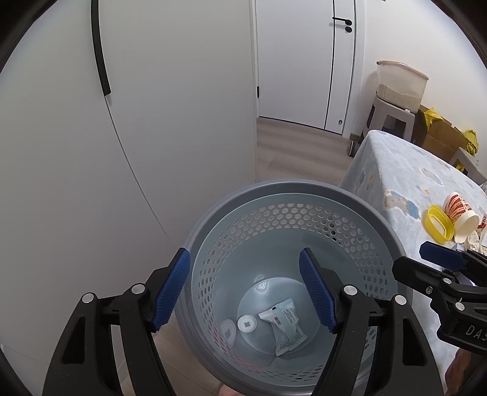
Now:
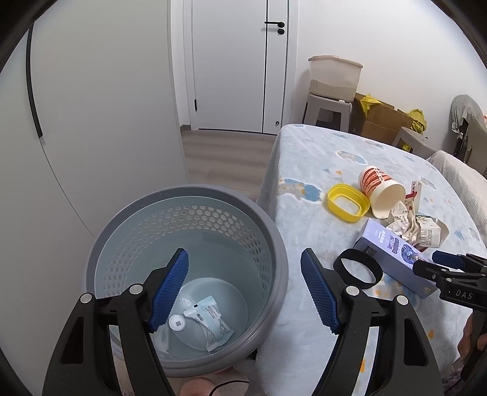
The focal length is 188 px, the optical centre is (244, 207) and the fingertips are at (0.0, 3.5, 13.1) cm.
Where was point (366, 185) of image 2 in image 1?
[452, 210]
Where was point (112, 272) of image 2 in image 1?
[209, 264]
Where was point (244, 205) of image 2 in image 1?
[371, 213]
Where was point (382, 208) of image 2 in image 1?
[462, 234]
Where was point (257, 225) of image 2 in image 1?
[381, 237]
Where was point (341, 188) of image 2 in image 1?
[434, 209]
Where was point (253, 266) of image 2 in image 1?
[355, 276]
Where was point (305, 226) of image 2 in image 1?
[413, 242]
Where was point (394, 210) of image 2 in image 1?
[470, 238]
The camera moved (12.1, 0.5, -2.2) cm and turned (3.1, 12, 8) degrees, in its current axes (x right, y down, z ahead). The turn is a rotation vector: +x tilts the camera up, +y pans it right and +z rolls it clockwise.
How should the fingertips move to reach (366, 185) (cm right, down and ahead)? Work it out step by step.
In image 1: (452, 210)
Lens distortion: too large to triangulate
Depth by eye: about 27.1 cm
Right of the camera: about 20.9 cm
Down from the camera: about -3.9 cm
Offset = (right, down, depth) - fingertips = (20.9, -3.9, 27.1) - (0.0, 3.5, 13.1) = (20.9, -7.4, 14.0) cm
Is that point where the fingertips would close? no
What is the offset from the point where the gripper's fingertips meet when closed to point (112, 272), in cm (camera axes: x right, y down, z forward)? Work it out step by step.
In image 1: (209, 264)
Lens distortion: too large to triangulate
Depth by eye: about 22.3 cm
Right of the camera: about -20.2 cm
Down from the camera: about 9.9 cm
Offset = (right, down, depth) - fingertips = (-20.2, 9.9, 22.3) - (0.0, 3.5, 13.1) = (-20.2, 6.4, 9.2) cm
Is that point where the fingertips would close? no
